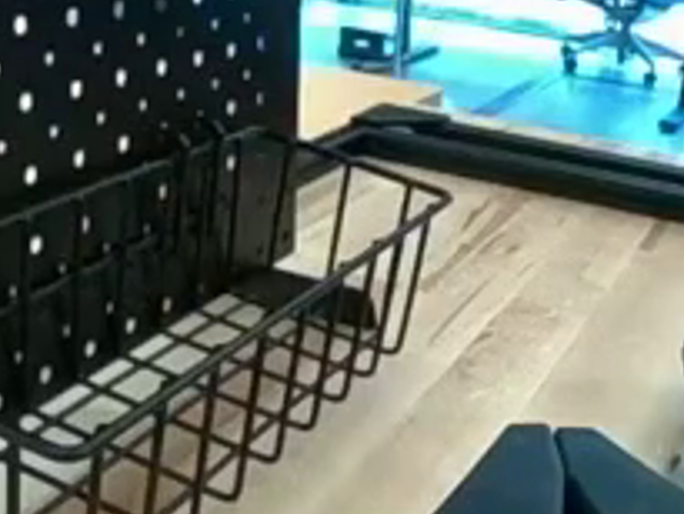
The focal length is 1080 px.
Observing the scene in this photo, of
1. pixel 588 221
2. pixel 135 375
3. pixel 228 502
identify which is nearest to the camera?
pixel 228 502

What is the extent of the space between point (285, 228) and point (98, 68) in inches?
6.36

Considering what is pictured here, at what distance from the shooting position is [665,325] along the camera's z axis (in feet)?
1.73

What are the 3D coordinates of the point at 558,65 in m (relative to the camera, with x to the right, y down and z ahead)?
(0.763, -0.667, 3.732)

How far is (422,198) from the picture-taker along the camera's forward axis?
68.5cm

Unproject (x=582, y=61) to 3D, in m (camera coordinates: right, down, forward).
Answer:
(0.837, -0.673, 3.691)

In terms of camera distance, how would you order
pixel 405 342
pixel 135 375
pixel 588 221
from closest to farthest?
pixel 135 375, pixel 405 342, pixel 588 221

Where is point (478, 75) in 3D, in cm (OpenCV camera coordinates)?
(45.5, -59.1, 352.3)

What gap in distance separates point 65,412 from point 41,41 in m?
0.13

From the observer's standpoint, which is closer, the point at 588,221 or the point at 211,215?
the point at 211,215

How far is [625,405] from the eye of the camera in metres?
0.45

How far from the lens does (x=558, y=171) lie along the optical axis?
2.324ft

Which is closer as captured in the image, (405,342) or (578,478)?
(578,478)

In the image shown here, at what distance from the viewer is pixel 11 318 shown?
1.272ft

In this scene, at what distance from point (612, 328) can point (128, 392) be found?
23.4 centimetres

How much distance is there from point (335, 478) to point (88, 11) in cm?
18.9

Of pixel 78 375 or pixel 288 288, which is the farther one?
pixel 288 288

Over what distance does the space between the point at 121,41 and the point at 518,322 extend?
0.23 metres

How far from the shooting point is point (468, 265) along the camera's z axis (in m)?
0.59

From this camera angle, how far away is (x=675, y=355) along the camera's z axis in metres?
0.50

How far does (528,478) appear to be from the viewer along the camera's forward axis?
89 mm

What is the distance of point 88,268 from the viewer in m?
0.42

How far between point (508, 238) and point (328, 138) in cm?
18.8
